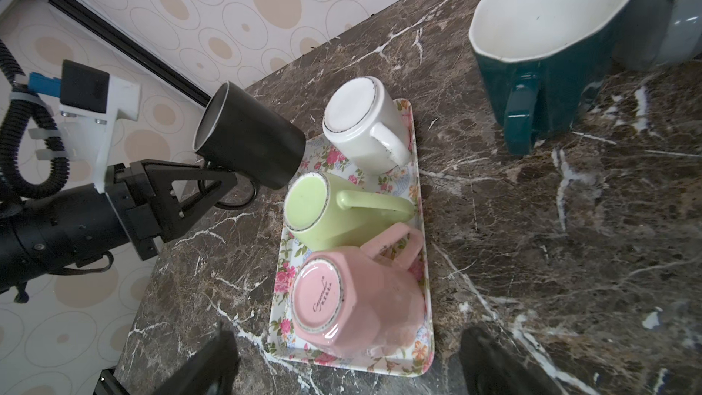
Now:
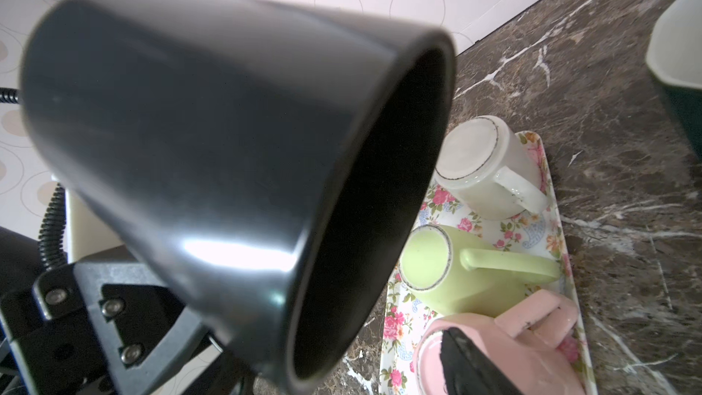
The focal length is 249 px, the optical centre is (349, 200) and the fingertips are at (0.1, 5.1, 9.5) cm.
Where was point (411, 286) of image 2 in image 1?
[293, 229]
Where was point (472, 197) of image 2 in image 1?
[356, 151]
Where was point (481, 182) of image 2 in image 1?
[360, 135]
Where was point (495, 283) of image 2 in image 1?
[366, 222]
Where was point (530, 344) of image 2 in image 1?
[388, 265]
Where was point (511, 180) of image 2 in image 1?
[384, 135]
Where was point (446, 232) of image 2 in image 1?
[327, 176]
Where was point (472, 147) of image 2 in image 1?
[354, 102]
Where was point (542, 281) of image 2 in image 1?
[403, 219]
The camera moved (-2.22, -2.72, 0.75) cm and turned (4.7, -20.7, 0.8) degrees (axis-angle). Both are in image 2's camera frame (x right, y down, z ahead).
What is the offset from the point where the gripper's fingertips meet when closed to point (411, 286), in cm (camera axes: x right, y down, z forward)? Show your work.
In image 1: (293, 229)
Lens distortion: small, but non-square pixels can throw off triangulation
Depth by eye ~ 21.7 cm
Right of the camera ~ 5.4 cm
Down from the camera ~ 7.0 cm
From the fingertips = (right, down, depth) - fingertips = (5.4, 7.0, 21.7) - (0.1, 5.1, 9.5) = (5.3, 1.9, 12.2) cm
Between the fingers? no
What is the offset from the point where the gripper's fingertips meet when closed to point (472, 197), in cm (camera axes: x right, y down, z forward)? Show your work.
In image 1: (356, 151)
Lens distortion: small, but non-square pixels can throw off triangulation
Depth by eye ~ 25.2 cm
Right of the camera = (x - centre x) * depth / focal length = (472 - 349) * 25.2 / 249 = 12.4 cm
Down from the camera = (y - centre y) * depth / focal length = (197 - 200) * 25.2 / 249 = -0.3 cm
From the fingertips = (right, down, depth) - fingertips = (12.4, -0.3, 25.2) - (0.1, 5.1, 9.5) = (12.3, -5.4, 15.7) cm
Between the fingers? no
